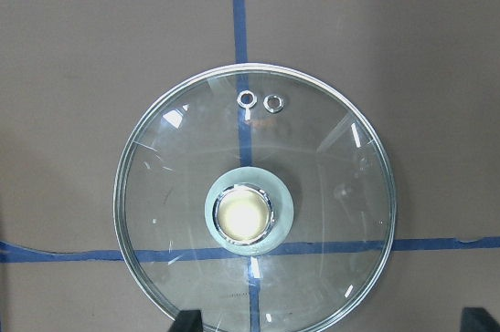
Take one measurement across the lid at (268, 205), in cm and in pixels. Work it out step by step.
Real size ≈ 23.6 cm
Edges: (114, 205), (395, 205)
Apparent size = 395 − 114 = 281 px
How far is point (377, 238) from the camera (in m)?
0.363
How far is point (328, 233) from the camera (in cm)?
36.4
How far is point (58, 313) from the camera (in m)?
0.378
